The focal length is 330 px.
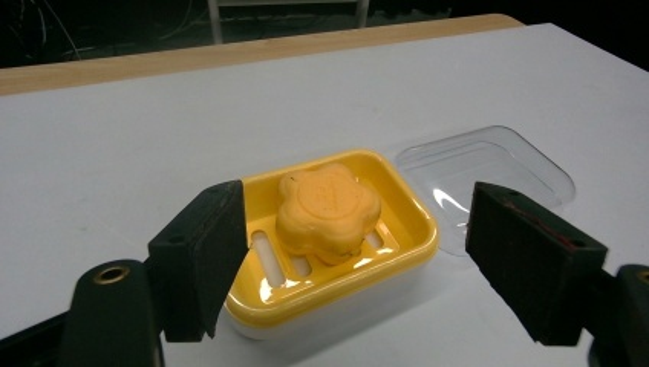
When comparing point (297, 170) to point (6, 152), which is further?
point (6, 152)

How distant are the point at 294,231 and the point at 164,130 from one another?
6.90 inches

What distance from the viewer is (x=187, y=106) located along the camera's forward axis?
0.312 m

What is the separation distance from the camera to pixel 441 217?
25.1 centimetres

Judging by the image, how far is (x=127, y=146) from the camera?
10.66 inches

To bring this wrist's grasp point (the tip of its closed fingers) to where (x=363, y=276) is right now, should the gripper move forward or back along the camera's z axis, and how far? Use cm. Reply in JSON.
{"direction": "forward", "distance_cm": 6.1}

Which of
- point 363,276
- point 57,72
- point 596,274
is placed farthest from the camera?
point 57,72

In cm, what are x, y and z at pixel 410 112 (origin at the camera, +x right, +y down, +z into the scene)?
(8.8, -7.3, 34.1)

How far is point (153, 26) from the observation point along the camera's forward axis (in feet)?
5.163

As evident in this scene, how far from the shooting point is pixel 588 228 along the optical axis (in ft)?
0.848

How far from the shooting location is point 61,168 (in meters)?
0.248

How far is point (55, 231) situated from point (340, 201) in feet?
0.610

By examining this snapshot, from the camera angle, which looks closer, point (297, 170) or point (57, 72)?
point (297, 170)

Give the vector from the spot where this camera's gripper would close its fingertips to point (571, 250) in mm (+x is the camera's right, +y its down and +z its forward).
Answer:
(38, 5, -50)

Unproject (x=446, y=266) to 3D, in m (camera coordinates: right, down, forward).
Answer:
(0.082, 0.056, 0.224)

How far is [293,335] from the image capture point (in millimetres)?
186

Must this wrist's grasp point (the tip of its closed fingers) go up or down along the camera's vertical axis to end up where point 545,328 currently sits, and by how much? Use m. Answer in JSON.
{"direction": "down", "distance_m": 0.023}

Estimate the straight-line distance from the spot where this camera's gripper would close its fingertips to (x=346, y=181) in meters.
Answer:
0.092

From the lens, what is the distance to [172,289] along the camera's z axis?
0.215 feet

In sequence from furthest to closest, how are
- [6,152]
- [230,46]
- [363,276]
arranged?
[230,46] > [6,152] > [363,276]

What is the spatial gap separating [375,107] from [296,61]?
0.118m

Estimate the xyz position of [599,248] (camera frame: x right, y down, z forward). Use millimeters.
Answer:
(53, 12, 63)

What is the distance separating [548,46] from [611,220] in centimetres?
33.9

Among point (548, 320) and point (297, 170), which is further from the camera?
point (297, 170)

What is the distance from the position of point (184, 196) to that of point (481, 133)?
0.882ft

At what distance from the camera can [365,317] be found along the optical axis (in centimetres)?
19.6

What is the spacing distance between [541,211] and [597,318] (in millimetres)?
25
